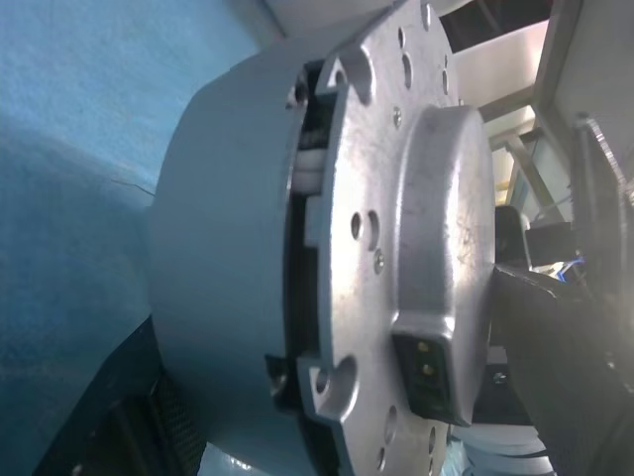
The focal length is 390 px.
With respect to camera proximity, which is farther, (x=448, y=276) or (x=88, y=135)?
(x=88, y=135)

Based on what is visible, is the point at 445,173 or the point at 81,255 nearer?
the point at 445,173

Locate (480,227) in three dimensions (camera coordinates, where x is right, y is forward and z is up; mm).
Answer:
(34, 84, 3)

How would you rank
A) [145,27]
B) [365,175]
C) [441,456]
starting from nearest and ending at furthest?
[365,175], [441,456], [145,27]

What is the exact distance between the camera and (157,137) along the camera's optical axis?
17.4 centimetres

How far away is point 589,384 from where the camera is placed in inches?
2.51

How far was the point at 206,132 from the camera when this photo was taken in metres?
0.06

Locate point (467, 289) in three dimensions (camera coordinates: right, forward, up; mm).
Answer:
(27, 72, -9)

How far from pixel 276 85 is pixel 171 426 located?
58 millimetres

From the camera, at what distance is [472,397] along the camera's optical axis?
0.08m

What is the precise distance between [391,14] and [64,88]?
0.12m

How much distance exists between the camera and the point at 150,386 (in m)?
0.06

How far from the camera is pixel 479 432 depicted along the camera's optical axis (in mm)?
197

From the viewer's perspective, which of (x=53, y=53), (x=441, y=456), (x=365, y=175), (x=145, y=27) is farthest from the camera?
(x=145, y=27)

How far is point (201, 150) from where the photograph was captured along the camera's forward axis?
61 millimetres

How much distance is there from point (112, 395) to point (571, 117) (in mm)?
914

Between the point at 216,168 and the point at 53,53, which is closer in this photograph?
the point at 216,168

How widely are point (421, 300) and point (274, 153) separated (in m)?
0.04

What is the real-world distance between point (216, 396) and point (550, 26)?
0.82m

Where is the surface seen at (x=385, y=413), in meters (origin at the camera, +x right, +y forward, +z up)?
(0.011, 0.065, -0.029)

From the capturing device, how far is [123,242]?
0.429ft

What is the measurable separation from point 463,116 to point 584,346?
0.05 m

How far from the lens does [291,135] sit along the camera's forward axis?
0.06 metres
